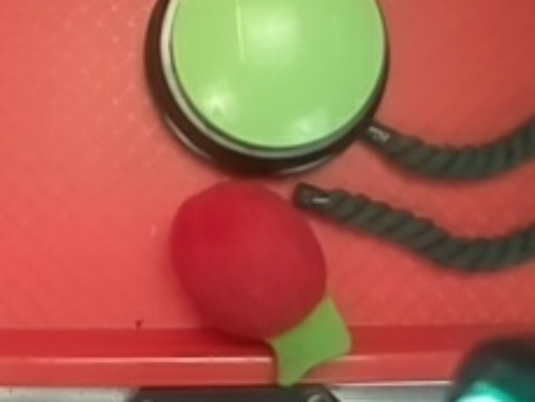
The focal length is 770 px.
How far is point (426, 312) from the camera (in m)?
0.28
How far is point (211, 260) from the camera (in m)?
0.25
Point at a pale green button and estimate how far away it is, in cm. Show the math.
Location: (276, 33)
Edge pixels: (167, 46), (384, 46)
Apparent size = 384 − 167 = 217 px
Physical size ≈ 7.3 cm
Distance = focal length × physical size ÷ apparent size = 770 × 7.3 ÷ 217 = 25.9 cm
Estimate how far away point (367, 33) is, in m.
0.26
